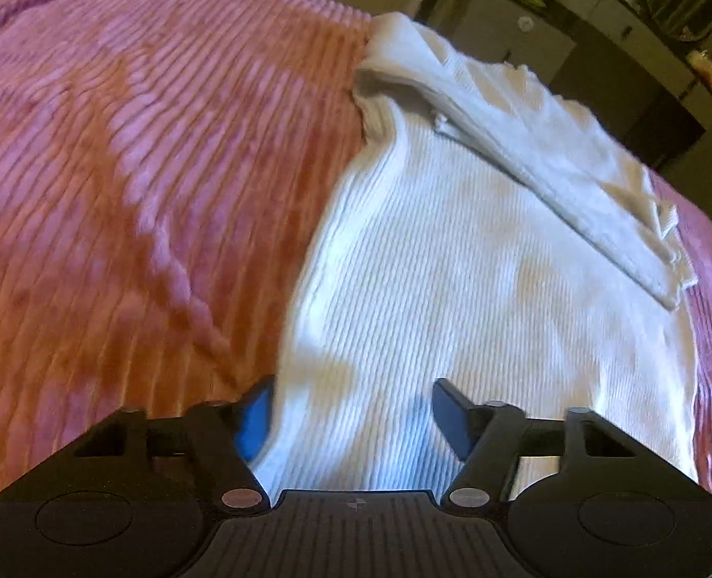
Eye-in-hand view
Q1. closer to camera: the spot at pixel (658, 103) or the spot at pixel (546, 164)?
A1. the spot at pixel (546, 164)

Q2. How much farther than the spot at pixel (37, 234) is the spot at pixel (665, 134) from the camera?
A2. 114.1 centimeters

Q3. How much distance separates the camera from the spot at pixel (649, 146)?
A3. 140.4 centimeters

Q4. Which is further into the scene, the spot at pixel (390, 383) or the spot at pixel (414, 72)?
A4. the spot at pixel (414, 72)

Q5. The spot at pixel (546, 164) is how far from the spot at pixel (390, 383)?
A5. 24.2 centimeters

Q6. Estimate the distance that separates the spot at pixel (658, 103) and the spot at pixel (665, 134).
A6. 19.2 centimeters

